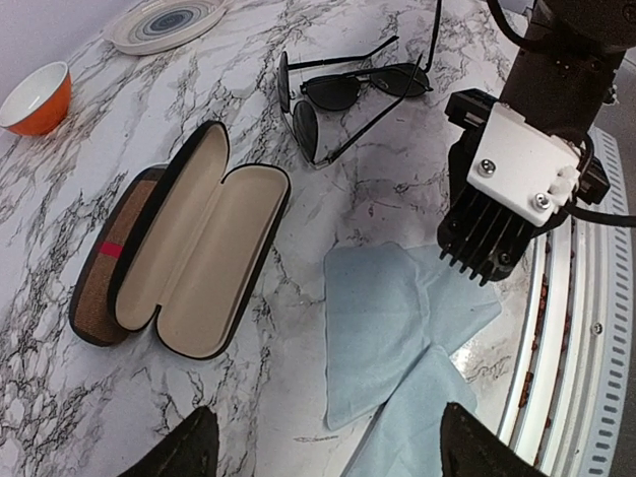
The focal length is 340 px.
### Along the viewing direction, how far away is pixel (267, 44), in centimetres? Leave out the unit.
39.1

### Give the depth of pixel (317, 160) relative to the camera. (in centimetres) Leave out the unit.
29.9

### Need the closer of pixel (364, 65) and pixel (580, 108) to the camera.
pixel (580, 108)

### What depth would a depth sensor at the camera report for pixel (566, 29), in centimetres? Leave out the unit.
7.8

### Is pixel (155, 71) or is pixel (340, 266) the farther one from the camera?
pixel (155, 71)

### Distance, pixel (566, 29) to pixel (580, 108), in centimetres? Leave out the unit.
7.3

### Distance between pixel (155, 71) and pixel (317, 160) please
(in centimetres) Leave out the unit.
27.2

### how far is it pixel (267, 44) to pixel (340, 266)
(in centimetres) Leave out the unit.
31.4

